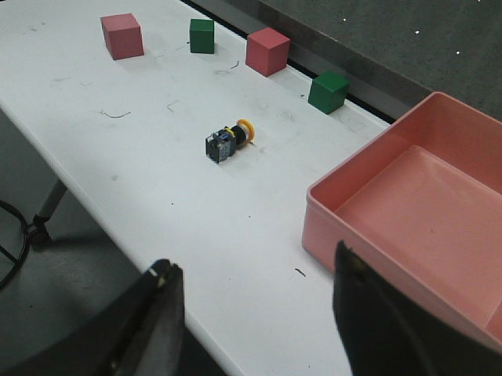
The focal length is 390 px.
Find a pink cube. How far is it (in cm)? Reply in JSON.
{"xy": [267, 48], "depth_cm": 71.0}
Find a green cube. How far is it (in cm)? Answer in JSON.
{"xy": [330, 86], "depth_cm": 66.1}
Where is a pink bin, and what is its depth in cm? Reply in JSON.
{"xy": [413, 201], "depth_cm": 56.0}
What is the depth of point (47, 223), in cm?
134.1
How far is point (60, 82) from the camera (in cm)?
68.5
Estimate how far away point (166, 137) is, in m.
0.617
